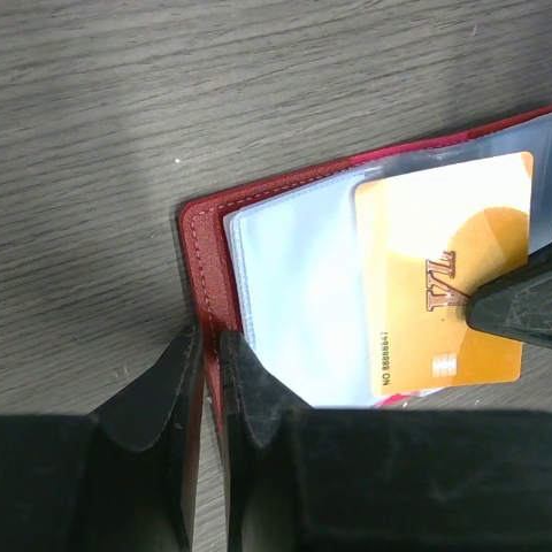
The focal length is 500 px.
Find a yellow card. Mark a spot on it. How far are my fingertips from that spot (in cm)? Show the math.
Where the fingertips would meet: pixel (206, 338), depth ≈ 14.9 cm
Yellow card: pixel (442, 217), depth ≈ 15.9 cm
Ahead = object depth − fingertip depth = 15.9 − 14.9 = 1.0 cm
Right of the fingertips ≈ 7.5 cm
Down from the fingertips ≈ -3.7 cm
Total distance = √(ahead² + right² + down²) = √(1.0² + 7.5² + (-3.7)²) = 8.4 cm
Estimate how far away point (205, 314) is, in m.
0.147
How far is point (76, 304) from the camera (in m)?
0.132
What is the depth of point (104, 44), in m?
0.113
